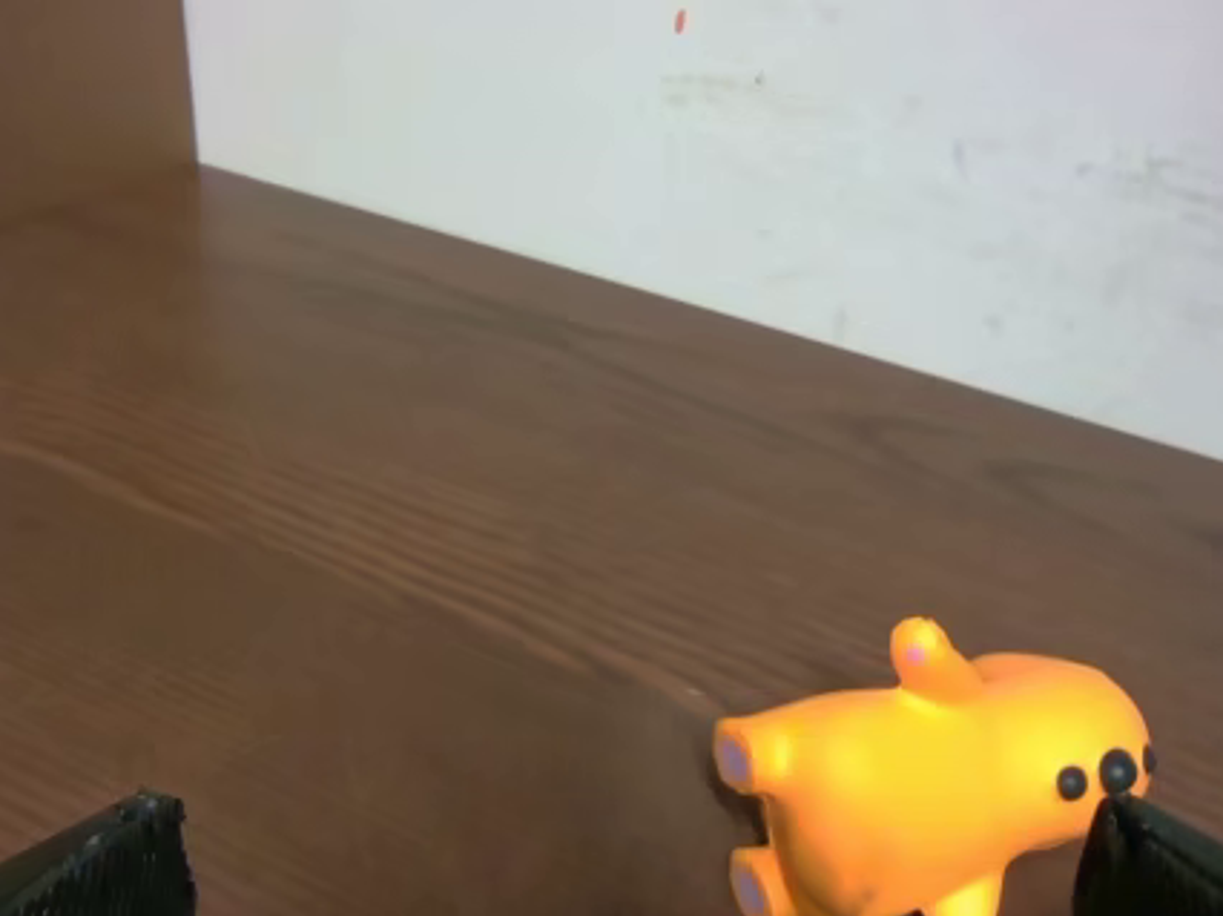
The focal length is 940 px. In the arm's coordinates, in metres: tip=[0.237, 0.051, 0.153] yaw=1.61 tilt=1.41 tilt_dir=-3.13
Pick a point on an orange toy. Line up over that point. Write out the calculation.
Orange toy: at (931, 776)
Where the gripper would land: below the image
Gap right in the image ≈ 0.101 m
Gap up in the image ≈ 0.102 m
Image right, in the arm's axes = (cos(yaw), sin(yaw)) = (cos(1.61), sin(1.61)) = (-0.039, 0.999)
Image up, in the arm's axes = (-sin(yaw), cos(yaw)) = (-0.999, -0.039)
Move = gap right × image right + gap up × image up = 0.101 × (-0.039, 0.999) + 0.102 × (-0.999, -0.039) = (-0.106, 0.097) m
Target = tip + move = (0.237, 0.051) + (-0.106, 0.097) = (0.131, 0.148) m
Length of the move = √((-0.106)² + 0.097²) = 0.144 m
Lined up already (within 0.02 m)? 0.144 ≥ 0.02, so no
